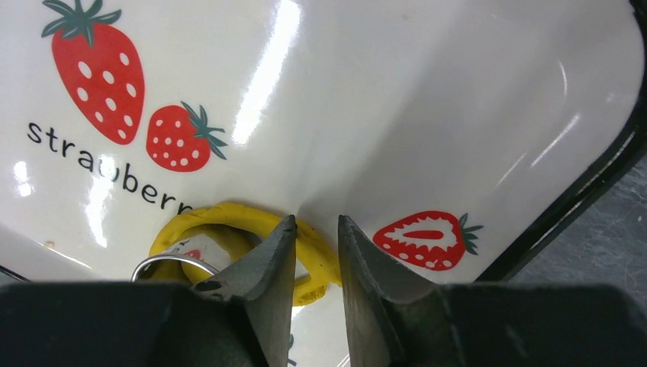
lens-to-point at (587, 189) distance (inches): 5
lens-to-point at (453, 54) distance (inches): 4
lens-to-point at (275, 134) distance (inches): 6
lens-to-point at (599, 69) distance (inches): 4
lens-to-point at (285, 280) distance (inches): 4
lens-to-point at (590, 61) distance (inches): 4
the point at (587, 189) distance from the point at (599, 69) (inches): 2
